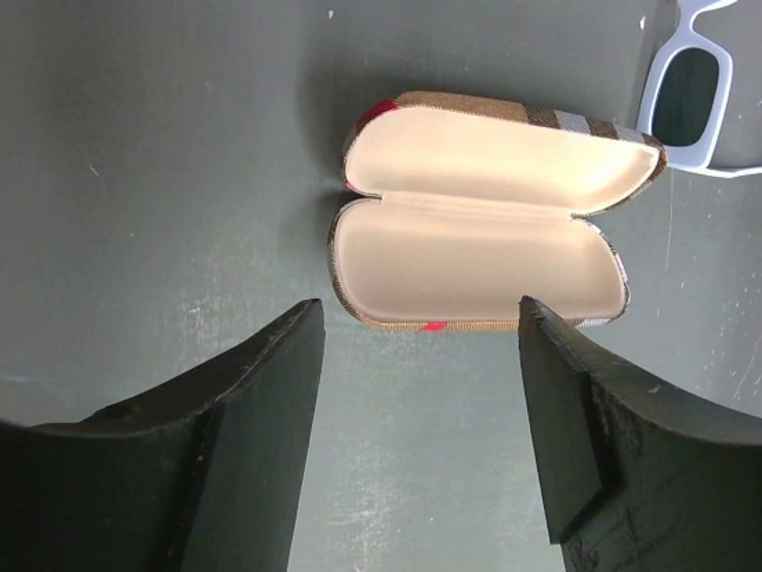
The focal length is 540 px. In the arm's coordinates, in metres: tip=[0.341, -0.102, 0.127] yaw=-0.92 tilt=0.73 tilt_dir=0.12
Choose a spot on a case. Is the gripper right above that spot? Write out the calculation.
Case: pixel (481, 188)
Going straight down, the gripper lands at: (334, 241)
Offset right in the image ≈ 0.079 m
Offset up in the image ≈ 0.015 m
Image right, in the arm's axes = (cos(yaw), sin(yaw)) = (cos(-0.92), sin(-0.92)) = (0.606, -0.796)
Image up, in the arm's axes = (-sin(yaw), cos(yaw)) = (0.796, 0.606)
Move = offset right × image right + offset up × image up = 0.079 × (0.606, -0.796) + 0.015 × (0.796, 0.606) = (0.060, -0.054) m
Target = tip + move = (0.341, -0.102) + (0.060, -0.054) = (0.401, -0.156) m
Distance to move = √(0.060² + (-0.054)²) = 0.081 m
Lined up (within 0.02 m)? 0.081 ≥ 0.02, so no
